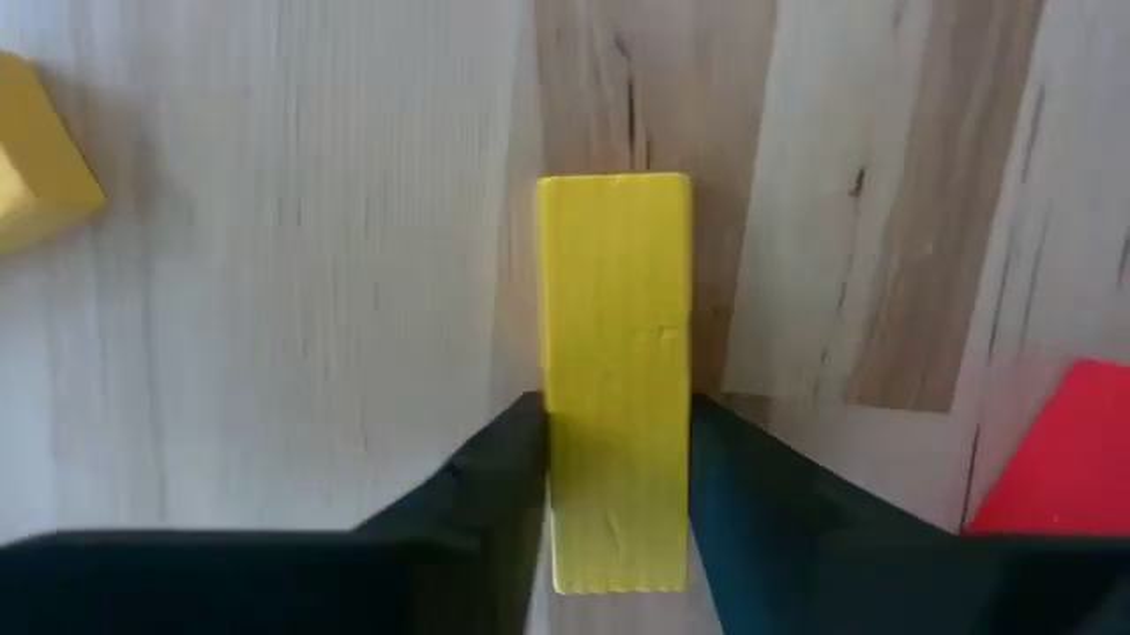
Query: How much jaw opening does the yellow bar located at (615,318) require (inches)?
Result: 1.0 in
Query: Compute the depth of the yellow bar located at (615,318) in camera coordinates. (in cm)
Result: 9.4 cm
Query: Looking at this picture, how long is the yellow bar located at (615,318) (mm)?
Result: 72 mm
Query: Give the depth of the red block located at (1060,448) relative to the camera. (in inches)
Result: 4.0 in
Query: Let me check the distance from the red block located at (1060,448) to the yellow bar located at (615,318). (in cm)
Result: 8.5 cm
